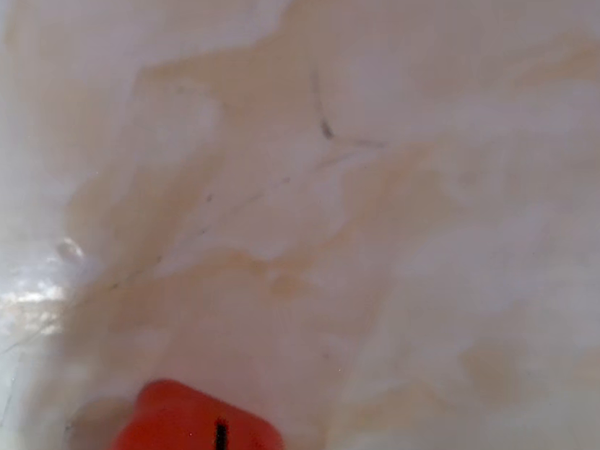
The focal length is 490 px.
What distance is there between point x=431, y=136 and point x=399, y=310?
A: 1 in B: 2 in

A

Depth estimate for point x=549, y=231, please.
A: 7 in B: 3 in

B

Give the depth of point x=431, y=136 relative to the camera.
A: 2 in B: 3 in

B

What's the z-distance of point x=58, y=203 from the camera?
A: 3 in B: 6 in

A

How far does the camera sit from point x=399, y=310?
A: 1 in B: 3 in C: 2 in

B

